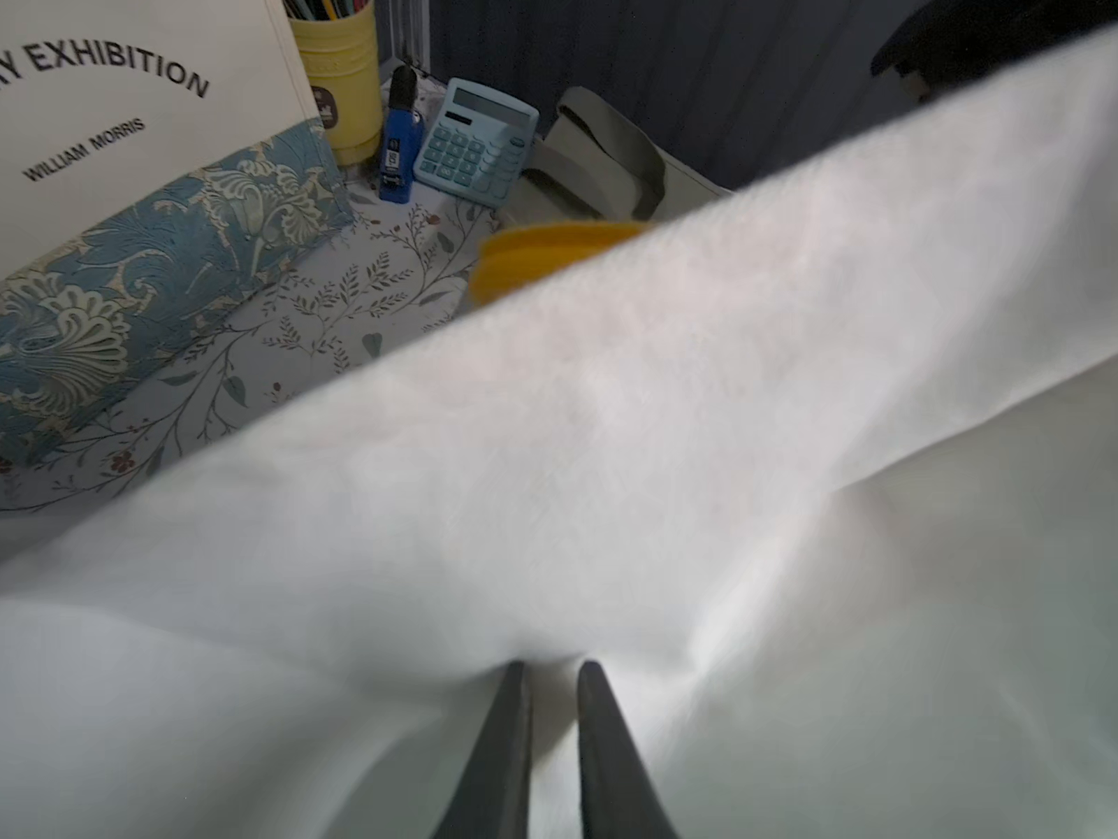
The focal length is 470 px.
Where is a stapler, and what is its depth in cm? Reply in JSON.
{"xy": [400, 145], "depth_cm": 52.3}
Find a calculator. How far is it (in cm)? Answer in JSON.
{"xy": [472, 142], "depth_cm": 57.5}
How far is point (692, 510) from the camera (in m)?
0.083
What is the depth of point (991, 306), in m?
0.074
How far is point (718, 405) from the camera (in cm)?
6.7
